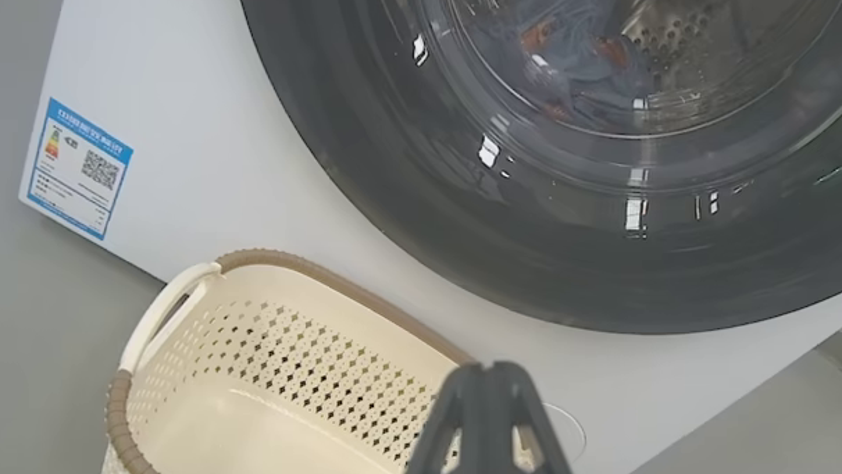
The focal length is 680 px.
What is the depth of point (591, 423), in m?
0.608
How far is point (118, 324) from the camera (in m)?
0.548
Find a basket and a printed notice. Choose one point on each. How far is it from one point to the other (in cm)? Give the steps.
Basket: pixel (281, 376), depth ≈ 57.9 cm
Printed notice: pixel (84, 156), depth ≈ 51.6 cm
Difference across the image ≈ 22.3 cm
Depth difference = 57.9 - 51.6 = 6.3 cm
Distance = sqrt(difference across the image^2 + depth difference^2) = sqrt(22.3^2 + 6.3^2) = 23.2 cm
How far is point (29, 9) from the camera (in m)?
0.723
